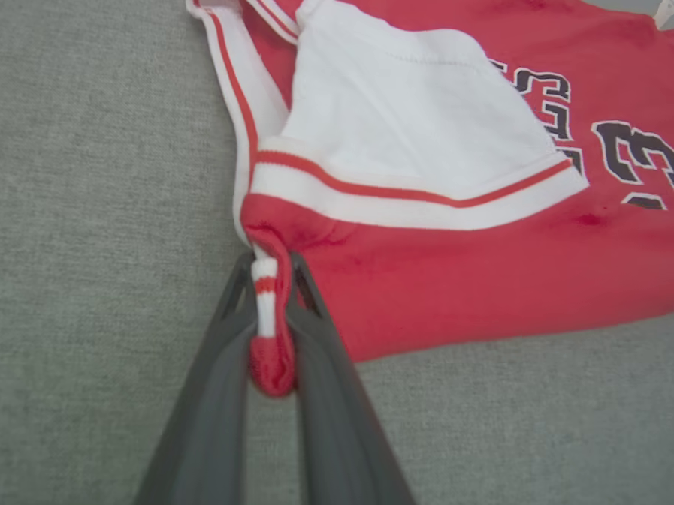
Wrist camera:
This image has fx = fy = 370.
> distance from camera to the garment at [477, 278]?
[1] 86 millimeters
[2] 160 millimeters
2
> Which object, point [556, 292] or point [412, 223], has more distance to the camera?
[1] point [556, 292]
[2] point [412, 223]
1
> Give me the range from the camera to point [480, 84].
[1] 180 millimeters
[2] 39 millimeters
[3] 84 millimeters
1
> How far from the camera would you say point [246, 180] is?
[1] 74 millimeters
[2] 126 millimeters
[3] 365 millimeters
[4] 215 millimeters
2
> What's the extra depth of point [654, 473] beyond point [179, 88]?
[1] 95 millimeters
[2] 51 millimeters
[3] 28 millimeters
3
